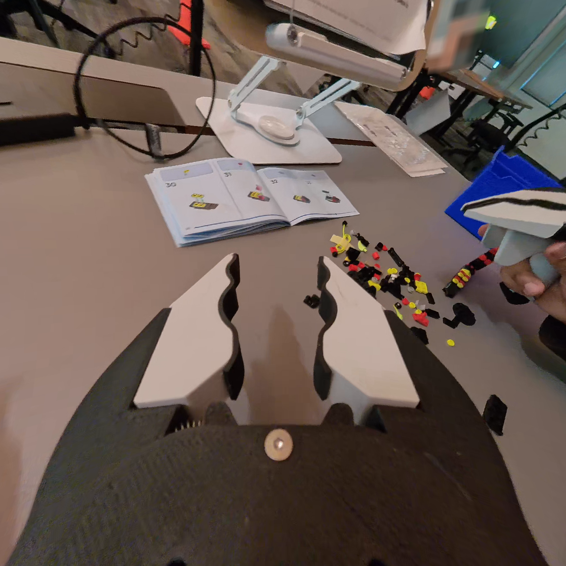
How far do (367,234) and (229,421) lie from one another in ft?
1.081

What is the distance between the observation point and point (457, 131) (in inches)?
158.29

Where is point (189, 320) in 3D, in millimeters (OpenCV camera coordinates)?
(-34, 14, 87)

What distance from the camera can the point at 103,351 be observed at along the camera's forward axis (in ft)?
0.521

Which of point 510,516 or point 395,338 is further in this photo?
point 395,338

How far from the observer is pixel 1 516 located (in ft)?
0.364

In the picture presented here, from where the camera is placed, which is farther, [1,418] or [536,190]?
[536,190]

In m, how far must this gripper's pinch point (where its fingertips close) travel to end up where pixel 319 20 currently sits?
0.251

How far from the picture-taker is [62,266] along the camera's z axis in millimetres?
178

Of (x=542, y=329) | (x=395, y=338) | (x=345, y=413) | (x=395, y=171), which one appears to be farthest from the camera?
(x=395, y=171)

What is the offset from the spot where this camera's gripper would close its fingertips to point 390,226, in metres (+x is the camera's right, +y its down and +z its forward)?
(0.169, -0.075, 0.221)

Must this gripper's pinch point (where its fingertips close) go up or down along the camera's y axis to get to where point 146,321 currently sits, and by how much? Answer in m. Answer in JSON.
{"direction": "down", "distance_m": 0.044}

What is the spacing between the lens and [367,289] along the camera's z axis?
0.896 ft

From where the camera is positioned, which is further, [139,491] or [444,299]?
[444,299]

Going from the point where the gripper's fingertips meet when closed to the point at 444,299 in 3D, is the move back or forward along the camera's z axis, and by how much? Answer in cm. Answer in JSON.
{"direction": "forward", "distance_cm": 16.8}

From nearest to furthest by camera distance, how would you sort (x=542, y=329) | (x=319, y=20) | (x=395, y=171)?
(x=319, y=20) → (x=542, y=329) → (x=395, y=171)

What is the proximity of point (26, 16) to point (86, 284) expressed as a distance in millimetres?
2625

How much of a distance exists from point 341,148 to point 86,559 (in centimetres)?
55.4

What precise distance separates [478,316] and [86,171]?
0.494m

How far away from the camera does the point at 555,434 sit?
0.845 feet

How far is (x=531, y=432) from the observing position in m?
0.248

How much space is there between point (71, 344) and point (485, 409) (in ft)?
1.203

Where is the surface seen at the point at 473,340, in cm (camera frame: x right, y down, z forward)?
(23.8, 7.2, 29.6)

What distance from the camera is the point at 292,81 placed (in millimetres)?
2628

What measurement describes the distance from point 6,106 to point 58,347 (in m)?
0.233

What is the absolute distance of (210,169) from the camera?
0.272m

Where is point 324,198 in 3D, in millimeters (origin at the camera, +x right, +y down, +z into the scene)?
(61, -125, 350)
